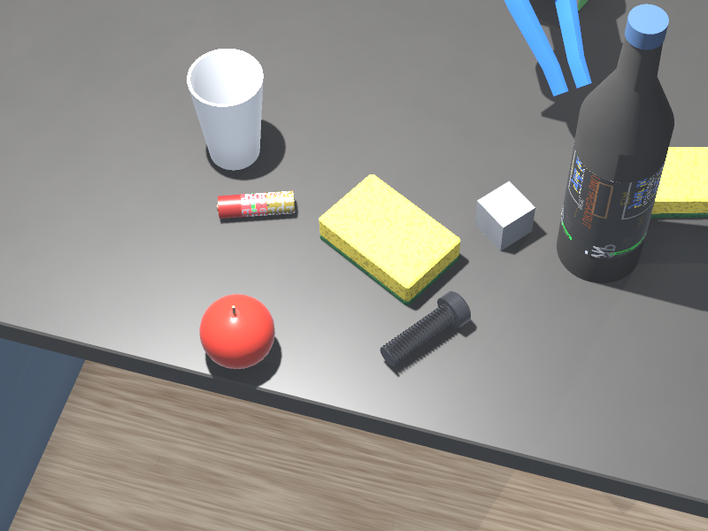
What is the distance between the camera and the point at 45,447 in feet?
6.990

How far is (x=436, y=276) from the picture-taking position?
4.334 feet

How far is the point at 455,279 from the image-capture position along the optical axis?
1326 mm

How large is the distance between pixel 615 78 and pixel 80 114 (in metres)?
0.554

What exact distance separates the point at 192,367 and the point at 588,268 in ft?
1.176

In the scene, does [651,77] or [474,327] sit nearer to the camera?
[651,77]

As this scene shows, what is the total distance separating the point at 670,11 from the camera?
1501 mm

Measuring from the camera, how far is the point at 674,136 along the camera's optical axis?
1.412m

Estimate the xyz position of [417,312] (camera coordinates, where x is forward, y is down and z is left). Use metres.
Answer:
(1.307, 0.042, -0.056)

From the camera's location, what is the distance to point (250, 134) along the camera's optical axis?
1.358 meters

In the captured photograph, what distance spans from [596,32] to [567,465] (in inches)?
19.07

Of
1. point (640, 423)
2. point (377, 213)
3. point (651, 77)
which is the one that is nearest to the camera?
point (651, 77)

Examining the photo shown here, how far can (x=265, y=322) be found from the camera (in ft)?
4.087

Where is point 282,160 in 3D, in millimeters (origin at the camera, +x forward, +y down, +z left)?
(1403, -100, 68)

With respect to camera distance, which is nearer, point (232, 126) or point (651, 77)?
point (651, 77)

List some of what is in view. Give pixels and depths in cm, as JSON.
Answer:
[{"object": "battery", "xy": [256, 204], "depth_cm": 135.1}, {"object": "bolt", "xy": [427, 327], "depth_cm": 126.9}]

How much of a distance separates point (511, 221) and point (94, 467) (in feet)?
3.293

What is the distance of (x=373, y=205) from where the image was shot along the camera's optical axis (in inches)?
52.49
